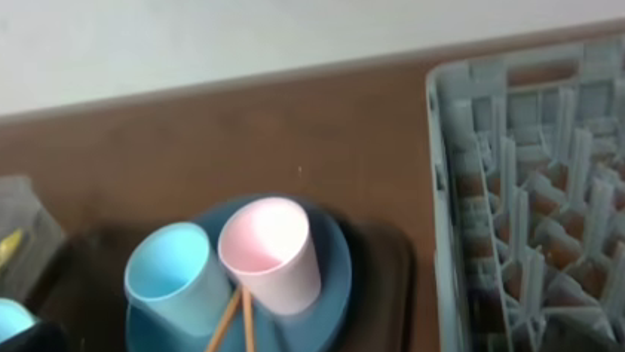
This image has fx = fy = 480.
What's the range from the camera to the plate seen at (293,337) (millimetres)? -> Close to 406 millimetres.
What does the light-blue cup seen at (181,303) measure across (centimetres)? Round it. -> Close to 9 centimetres.
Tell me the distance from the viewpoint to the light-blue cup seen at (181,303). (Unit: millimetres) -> The light-blue cup seen at (181,303) sits about 376 millimetres away.
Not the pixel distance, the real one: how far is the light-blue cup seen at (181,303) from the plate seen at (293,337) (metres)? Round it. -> About 0.10 metres, straight-line.
